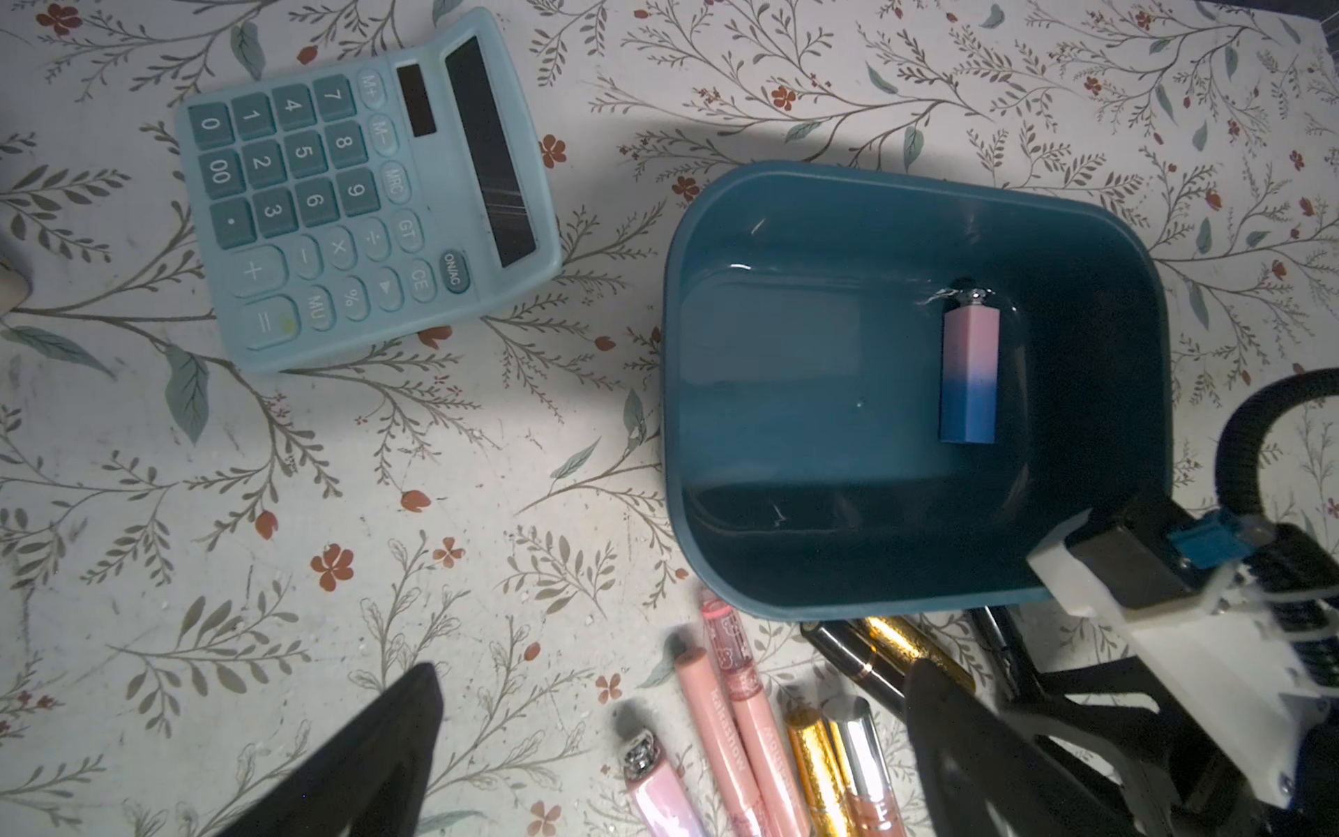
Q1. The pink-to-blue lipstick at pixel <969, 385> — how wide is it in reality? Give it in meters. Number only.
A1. 0.029

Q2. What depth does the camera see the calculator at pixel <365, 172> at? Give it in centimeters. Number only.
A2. 20.2

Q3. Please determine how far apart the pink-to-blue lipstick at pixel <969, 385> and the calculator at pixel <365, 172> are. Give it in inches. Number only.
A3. 12.2

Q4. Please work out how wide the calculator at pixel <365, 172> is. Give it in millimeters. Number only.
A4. 147

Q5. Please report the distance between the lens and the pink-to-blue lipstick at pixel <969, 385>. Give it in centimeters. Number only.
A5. 25.3

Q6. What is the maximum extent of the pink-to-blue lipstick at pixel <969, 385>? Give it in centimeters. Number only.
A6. 8.8

